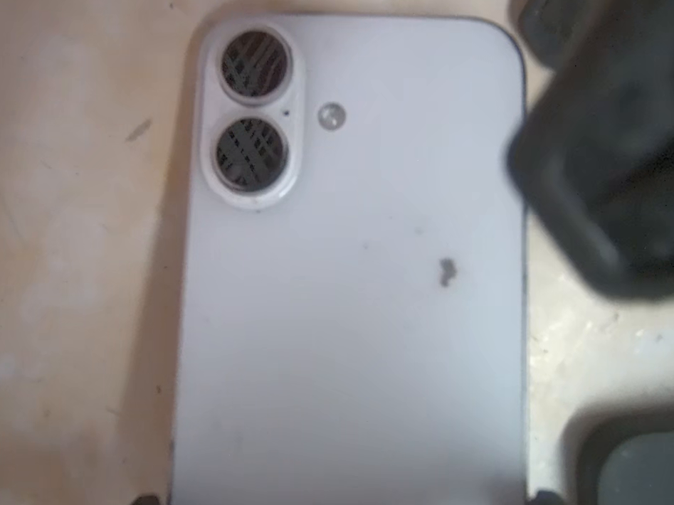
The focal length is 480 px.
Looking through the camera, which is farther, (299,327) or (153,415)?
(153,415)

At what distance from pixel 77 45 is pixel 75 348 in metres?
0.07

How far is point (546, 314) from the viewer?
12.1 centimetres

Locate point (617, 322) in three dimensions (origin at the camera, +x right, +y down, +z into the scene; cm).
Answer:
(7.2, 1.7, 12.2)

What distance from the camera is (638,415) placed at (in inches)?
4.88

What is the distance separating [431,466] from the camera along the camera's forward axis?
0.09 meters

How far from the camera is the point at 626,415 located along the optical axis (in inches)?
4.88

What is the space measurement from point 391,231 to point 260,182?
0.092 ft

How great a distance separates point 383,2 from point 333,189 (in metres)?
0.05

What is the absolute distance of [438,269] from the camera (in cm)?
9.7

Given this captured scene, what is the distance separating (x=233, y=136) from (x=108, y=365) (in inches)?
2.38

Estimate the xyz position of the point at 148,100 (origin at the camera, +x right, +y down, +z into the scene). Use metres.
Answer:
(-0.043, -0.033, 0.111)

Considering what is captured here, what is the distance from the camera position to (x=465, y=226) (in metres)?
0.10

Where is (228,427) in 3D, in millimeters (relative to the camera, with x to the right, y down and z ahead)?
(-21, 32, 95)

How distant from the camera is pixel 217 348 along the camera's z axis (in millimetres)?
96

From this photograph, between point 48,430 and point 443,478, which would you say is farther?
point 48,430

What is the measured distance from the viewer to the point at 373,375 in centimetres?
9.5

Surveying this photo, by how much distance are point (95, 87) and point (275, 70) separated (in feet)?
0.14

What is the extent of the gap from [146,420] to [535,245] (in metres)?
0.10

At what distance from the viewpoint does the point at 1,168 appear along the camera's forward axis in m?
0.11
